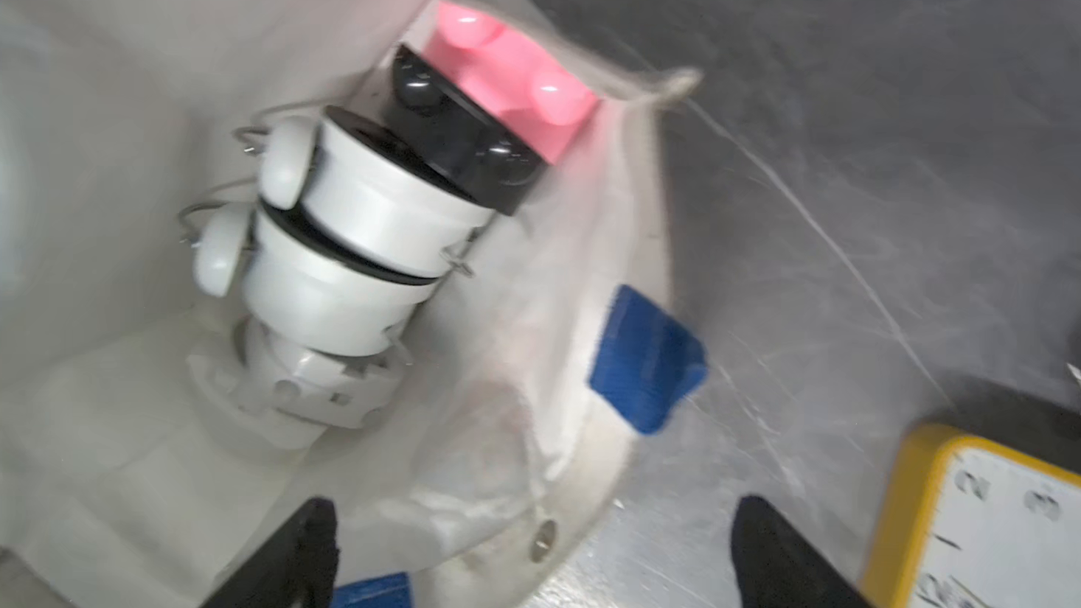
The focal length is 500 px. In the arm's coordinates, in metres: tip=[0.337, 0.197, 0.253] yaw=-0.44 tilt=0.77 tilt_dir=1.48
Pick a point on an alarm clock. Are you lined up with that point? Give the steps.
Alarm clock: at (1045, 569)
Going straight down, the gripper lands at: (642, 423)
Gap right in the image: about 0.172 m
Gap up in the image: about -0.048 m
Image right, in the arm's axes = (cos(yaw), sin(yaw)) = (cos(-0.44), sin(-0.44)) = (0.905, -0.426)
Image up, in the arm's axes = (-sin(yaw), cos(yaw)) = (0.426, 0.905)
Move = gap right * image right + gap up * image up = 0.172 * (0.905, -0.426) + (-0.048) * (0.426, 0.905) = (0.135, -0.117) m
Target = tip + move = (0.337, 0.197) + (0.135, -0.117) = (0.472, 0.080) m
Distance to move = sqrt(0.135^2 + (-0.117)^2) = 0.179 m
Lined up (within 0.02 m)? 0.179 >= 0.02, so no
